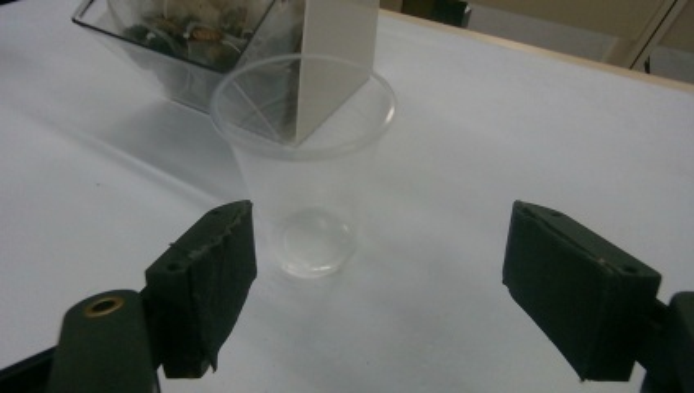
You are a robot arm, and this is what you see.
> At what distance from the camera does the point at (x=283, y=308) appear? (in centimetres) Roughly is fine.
18
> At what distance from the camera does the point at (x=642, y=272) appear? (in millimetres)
65
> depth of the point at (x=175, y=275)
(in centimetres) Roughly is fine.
6
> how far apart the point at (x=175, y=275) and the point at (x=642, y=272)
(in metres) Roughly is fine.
0.09
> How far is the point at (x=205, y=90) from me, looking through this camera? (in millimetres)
224
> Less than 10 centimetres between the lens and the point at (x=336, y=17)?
No.
